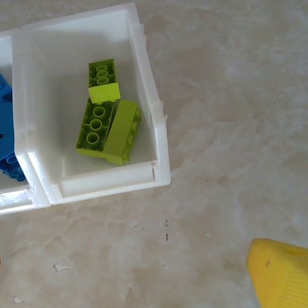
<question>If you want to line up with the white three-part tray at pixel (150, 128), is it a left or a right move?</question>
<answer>Right.</answer>
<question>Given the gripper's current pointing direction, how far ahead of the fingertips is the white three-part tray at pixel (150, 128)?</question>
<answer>~153 millimeters.</answer>
